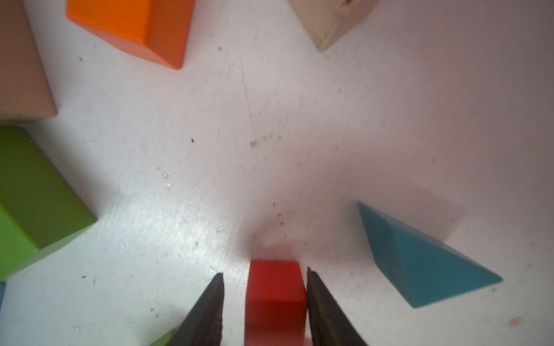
- fingertip plane to the orange brick seen at (129, 26): 24mm
- sideways move to the orange brick seen at (129, 26): left by 53mm
- end effector approach offset of the plain wood block seen at (329, 20): 30mm
- sideways offset of the plain wood block seen at (329, 20) from fingertips: right by 23mm
- the teal triangle seen at (420, 263) side-to-side offset from the jaws: right by 64mm
- fingertip-to-small red block seen at (273, 287) distance: 11mm
